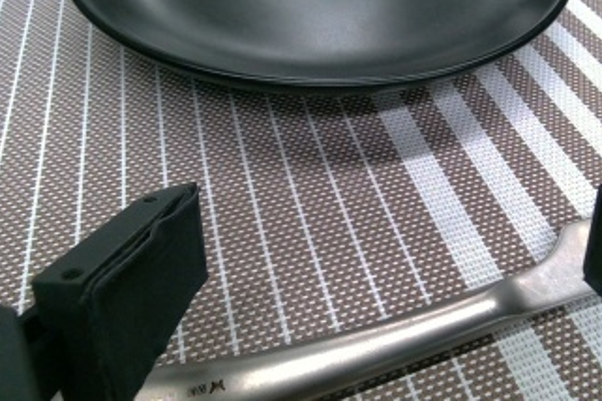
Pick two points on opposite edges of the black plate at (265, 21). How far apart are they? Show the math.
True size ≈ 15.4 cm
Edges: (92, 21), (550, 21)
Apparent size = 550 - 92 = 458 px
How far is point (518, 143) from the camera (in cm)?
14.4
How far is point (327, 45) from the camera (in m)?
0.162
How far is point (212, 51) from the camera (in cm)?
14.3
